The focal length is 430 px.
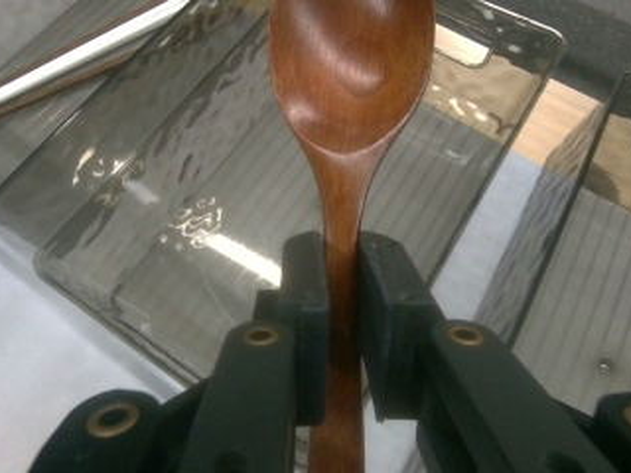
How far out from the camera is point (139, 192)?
0.225 meters

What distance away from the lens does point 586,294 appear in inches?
10.36

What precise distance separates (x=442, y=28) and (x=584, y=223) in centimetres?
15.6

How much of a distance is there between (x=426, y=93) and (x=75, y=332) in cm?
28.2

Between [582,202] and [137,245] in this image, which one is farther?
[582,202]

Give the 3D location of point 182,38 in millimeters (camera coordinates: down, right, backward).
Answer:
(-117, -78, -248)

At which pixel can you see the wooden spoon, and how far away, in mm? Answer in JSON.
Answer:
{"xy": [348, 89], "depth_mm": 91}

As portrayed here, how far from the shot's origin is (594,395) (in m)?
0.242

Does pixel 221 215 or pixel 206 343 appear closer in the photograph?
pixel 206 343

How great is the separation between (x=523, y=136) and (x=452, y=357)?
11.23 inches

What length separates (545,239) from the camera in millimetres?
207

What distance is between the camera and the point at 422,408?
0.073 m

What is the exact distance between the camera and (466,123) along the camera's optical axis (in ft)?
1.002

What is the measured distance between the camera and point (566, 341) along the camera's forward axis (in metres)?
0.252

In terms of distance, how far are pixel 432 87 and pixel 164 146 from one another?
0.647 ft

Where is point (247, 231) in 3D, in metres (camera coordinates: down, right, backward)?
(-0.003, -0.043, -0.269)

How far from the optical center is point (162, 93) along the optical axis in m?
0.258

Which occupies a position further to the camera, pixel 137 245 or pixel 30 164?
pixel 137 245
